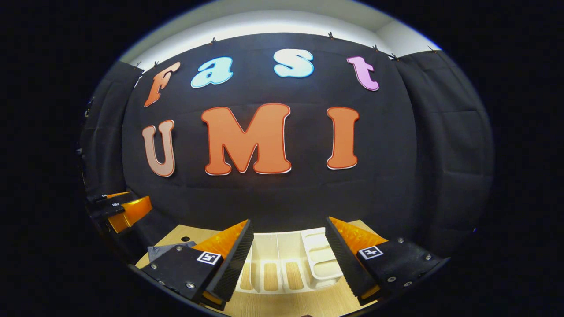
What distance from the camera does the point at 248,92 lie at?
1.544ft

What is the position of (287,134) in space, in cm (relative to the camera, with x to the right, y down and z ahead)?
(1.6, -11.4, 51.6)

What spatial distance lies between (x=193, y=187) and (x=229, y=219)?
0.252m

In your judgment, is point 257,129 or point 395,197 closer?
point 257,129

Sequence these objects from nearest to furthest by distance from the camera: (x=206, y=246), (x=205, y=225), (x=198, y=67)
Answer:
1. (x=206, y=246)
2. (x=198, y=67)
3. (x=205, y=225)

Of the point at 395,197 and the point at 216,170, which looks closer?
the point at 216,170

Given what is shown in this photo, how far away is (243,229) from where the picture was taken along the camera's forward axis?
4.57 inches

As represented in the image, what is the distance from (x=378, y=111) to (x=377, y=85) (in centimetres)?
18.0

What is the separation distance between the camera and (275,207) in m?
0.605

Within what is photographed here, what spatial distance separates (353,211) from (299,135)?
525 mm

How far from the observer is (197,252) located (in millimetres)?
62

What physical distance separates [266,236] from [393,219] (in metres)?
0.855

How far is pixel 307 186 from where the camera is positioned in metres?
0.583

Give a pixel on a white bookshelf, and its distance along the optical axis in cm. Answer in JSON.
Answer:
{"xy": [286, 259], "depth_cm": 42.2}

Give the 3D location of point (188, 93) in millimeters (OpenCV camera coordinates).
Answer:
(-400, -334, 437)

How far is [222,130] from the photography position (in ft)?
1.619

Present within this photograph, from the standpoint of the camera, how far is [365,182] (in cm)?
59.5

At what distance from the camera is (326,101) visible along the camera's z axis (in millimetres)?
500
